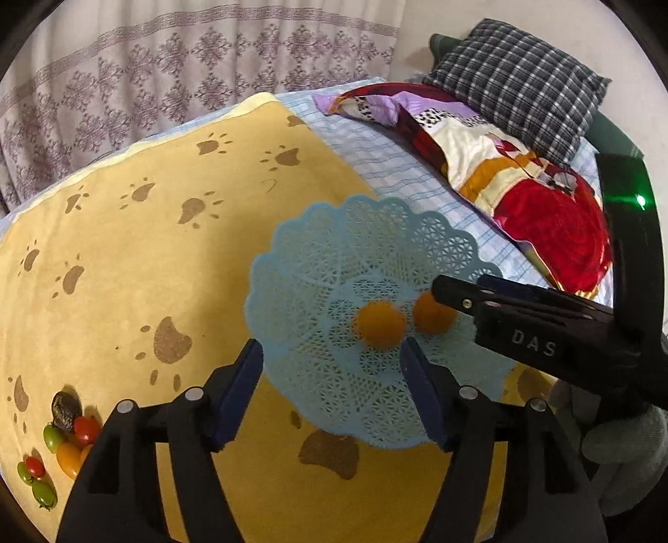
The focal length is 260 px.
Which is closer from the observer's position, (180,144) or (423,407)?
(423,407)

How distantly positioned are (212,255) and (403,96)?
0.417 meters

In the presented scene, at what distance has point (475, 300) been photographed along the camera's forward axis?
0.418 feet

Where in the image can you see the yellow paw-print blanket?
(145,259)

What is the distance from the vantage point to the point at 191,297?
0.215 meters

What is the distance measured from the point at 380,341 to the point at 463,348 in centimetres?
7.9

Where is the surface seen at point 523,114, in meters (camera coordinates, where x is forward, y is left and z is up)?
(0.369, -0.435, 0.364)

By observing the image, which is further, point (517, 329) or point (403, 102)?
point (403, 102)

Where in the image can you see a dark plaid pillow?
(518, 79)

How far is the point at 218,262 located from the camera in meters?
0.238

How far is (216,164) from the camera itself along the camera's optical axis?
1.083 feet

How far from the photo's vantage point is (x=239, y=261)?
9.51 inches

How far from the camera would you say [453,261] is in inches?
9.07

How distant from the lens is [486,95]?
0.415 metres

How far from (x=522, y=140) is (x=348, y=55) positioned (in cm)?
76.9

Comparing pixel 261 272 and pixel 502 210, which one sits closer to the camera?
pixel 261 272

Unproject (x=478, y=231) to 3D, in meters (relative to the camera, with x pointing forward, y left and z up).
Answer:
(0.309, -0.202, 0.061)

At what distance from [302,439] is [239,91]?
932 millimetres

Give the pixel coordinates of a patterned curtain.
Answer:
(166, 75)

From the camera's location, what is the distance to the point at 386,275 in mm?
253
